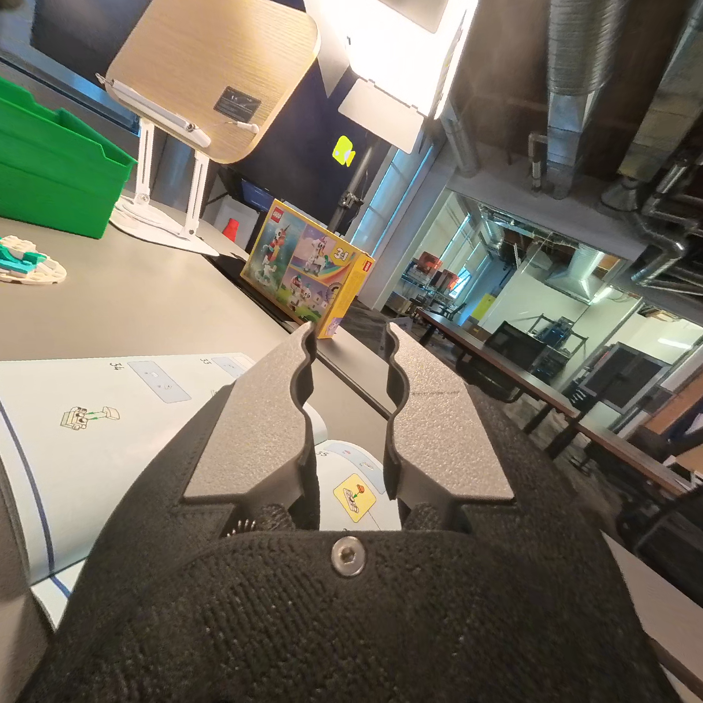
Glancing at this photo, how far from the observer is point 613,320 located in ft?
15.97

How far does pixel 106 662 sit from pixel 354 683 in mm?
33

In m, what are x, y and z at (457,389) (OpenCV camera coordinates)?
(0.033, 0.012, 0.092)

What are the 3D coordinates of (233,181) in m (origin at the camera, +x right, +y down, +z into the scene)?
(-0.606, -0.875, 1.518)

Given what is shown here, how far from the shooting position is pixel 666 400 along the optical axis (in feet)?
10.29

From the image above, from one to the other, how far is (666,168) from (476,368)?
2.77 meters

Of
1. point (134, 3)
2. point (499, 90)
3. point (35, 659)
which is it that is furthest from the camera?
point (499, 90)

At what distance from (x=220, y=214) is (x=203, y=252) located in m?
2.50

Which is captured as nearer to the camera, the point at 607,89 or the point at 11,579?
the point at 11,579

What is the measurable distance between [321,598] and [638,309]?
6587mm

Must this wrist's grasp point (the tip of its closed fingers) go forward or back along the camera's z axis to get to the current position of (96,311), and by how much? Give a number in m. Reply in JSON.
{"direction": "forward", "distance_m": 0.087}

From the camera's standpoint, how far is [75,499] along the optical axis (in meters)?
0.12

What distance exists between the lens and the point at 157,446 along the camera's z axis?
6.12 inches

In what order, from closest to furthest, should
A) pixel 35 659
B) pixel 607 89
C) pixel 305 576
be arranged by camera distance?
pixel 305 576 < pixel 35 659 < pixel 607 89

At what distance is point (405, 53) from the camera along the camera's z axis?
1.466 ft

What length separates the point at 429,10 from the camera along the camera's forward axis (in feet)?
1.13

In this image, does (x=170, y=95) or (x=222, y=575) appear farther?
(x=170, y=95)

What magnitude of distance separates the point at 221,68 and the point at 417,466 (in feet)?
2.02

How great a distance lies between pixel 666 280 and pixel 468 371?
12.692 ft

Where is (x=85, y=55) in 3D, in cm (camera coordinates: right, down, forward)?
(-88.9, -99.0, 98.7)

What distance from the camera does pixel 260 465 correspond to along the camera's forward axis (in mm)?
70

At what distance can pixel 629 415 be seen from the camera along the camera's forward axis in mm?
4798

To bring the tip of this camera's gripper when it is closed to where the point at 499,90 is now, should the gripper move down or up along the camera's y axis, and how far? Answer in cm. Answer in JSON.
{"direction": "up", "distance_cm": 297.1}

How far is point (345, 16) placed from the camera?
1.540 ft

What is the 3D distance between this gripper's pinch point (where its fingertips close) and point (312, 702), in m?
0.13

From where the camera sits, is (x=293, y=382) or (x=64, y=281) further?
(x=64, y=281)

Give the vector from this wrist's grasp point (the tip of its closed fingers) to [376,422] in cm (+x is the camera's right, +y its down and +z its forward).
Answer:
(2.7, 9.0, 16.5)
